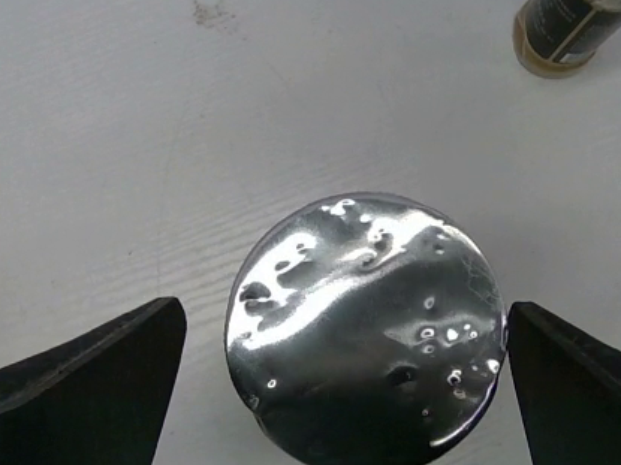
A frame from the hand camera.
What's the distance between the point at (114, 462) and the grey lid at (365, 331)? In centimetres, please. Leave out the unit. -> 5.4
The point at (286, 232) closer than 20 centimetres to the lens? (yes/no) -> yes
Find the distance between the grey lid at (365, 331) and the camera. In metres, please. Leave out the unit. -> 0.111
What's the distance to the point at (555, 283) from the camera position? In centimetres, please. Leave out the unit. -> 25.7
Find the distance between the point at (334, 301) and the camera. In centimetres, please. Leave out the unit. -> 11.2
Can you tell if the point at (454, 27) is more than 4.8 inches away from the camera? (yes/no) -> yes
